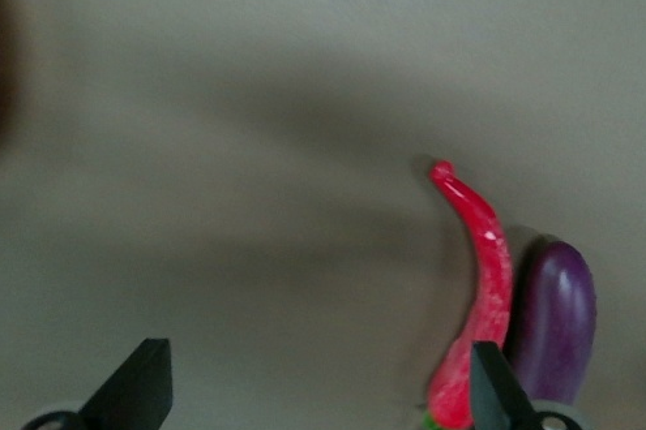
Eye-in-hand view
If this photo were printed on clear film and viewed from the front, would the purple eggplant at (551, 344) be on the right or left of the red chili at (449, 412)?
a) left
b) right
b) right
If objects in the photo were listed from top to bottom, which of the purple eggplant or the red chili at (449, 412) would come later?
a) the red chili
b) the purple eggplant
a) the red chili
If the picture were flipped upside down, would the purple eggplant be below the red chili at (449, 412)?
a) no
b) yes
b) yes
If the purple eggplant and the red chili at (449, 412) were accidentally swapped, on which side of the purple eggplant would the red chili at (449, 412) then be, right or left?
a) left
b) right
b) right
